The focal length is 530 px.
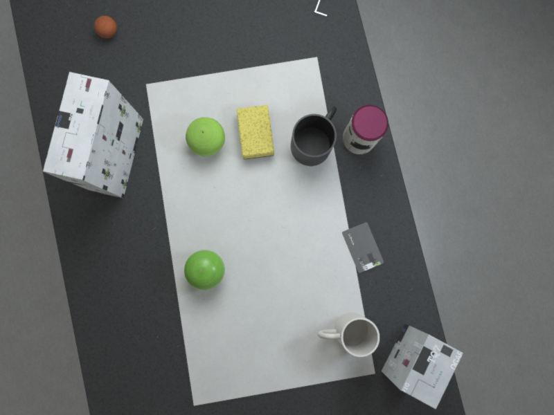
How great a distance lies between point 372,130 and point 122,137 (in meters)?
0.447

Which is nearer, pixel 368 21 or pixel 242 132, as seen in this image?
pixel 242 132

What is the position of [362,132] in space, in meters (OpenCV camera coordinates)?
(0.150, -0.132, 0.930)

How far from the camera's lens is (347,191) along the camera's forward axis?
1.042m

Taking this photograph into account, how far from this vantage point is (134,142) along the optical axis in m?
1.029

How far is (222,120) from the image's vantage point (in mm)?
1053

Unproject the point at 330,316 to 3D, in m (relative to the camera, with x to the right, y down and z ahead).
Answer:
(0.103, 0.209, 1.015)

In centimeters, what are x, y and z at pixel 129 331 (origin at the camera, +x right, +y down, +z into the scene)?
(-28.1, 23.7, 101.0)

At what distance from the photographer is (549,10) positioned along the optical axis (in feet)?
5.773

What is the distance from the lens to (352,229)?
1.032 metres

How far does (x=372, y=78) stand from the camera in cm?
106.7

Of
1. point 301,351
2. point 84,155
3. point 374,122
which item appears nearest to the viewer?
point 84,155

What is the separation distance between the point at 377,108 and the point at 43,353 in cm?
129.0

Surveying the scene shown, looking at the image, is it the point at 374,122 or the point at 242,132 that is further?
the point at 242,132

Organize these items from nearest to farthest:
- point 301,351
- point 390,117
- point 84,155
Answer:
1. point 84,155
2. point 301,351
3. point 390,117

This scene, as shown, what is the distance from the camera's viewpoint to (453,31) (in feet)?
5.736

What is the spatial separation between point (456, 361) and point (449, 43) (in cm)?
121.6

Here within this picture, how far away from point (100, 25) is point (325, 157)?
0.507 m

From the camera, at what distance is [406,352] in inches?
36.45

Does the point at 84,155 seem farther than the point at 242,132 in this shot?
No

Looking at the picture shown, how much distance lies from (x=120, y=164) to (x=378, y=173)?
1.620ft

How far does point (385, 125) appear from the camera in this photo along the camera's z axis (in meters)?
0.932

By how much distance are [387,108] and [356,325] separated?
918 mm
